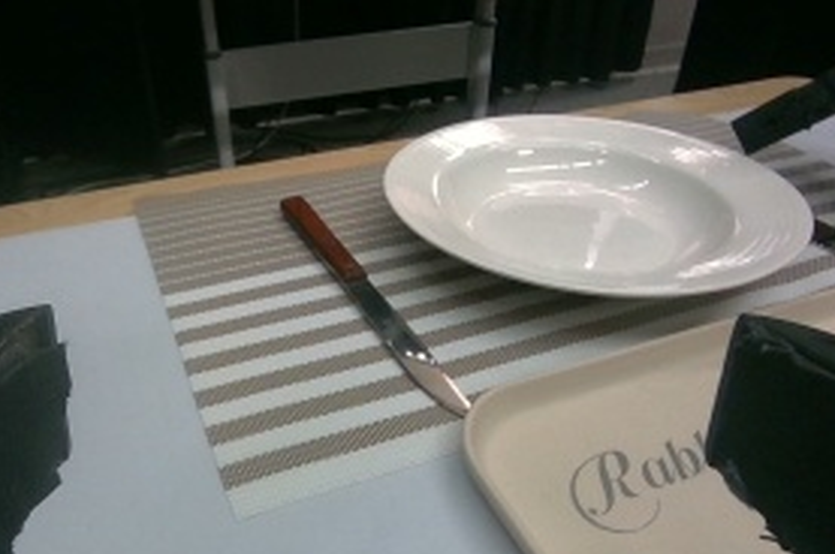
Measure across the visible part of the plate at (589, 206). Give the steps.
Actual span ≈ 20.5 cm
Opposite edges: (384, 180), (808, 233)
Apparent span = √((808 − 384)² + (233 − 180)²) = 427 px
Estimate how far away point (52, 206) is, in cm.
47.3
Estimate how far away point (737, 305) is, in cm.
31.6
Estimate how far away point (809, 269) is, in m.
0.34
